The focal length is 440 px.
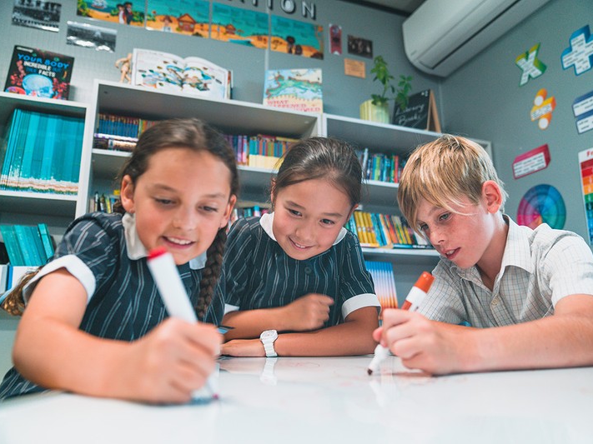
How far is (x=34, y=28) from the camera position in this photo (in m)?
2.43

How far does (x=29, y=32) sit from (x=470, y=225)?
8.29 ft

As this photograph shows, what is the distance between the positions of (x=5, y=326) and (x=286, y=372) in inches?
78.4

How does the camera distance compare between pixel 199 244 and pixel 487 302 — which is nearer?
pixel 199 244

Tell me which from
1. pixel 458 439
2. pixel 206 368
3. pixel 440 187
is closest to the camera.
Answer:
pixel 458 439

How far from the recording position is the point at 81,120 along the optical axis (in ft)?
7.20

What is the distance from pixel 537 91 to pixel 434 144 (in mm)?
1774

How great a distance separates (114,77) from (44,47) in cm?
38

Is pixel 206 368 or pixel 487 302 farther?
pixel 487 302

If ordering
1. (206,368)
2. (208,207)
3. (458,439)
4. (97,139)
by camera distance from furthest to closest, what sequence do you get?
1. (97,139)
2. (208,207)
3. (206,368)
4. (458,439)

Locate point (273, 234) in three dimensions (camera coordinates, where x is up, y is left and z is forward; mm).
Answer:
(-34, 61, 1203)

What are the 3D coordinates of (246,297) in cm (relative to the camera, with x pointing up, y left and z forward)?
(-21, 14, 124)

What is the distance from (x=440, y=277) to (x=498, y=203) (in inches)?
10.1

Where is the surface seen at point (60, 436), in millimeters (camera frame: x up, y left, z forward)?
(-164, 180, 341)

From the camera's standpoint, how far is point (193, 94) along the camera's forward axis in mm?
2291

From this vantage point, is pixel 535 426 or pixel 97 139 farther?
pixel 97 139

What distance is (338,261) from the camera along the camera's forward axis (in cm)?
129

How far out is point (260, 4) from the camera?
117 inches

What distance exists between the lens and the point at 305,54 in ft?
9.90

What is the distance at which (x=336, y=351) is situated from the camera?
1.06m

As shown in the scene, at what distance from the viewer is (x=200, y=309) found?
869mm

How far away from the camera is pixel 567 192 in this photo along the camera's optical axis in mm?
2339

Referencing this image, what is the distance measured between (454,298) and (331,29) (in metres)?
2.48
